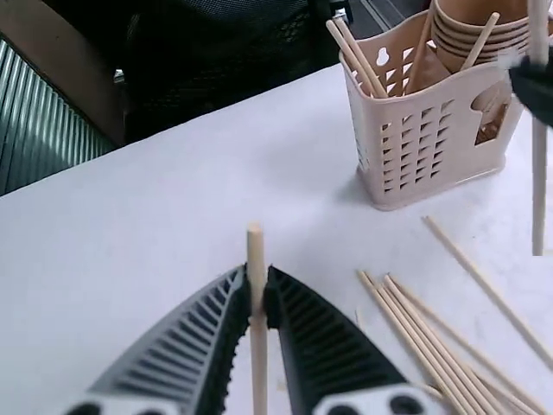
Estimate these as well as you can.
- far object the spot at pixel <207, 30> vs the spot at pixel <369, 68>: the spot at pixel <207, 30>
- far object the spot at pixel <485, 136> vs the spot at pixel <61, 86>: the spot at pixel <61, 86>
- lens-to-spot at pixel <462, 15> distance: 29 cm
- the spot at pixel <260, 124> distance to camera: 49 cm
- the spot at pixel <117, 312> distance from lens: 41 cm
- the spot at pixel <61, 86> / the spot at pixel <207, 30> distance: 47 cm
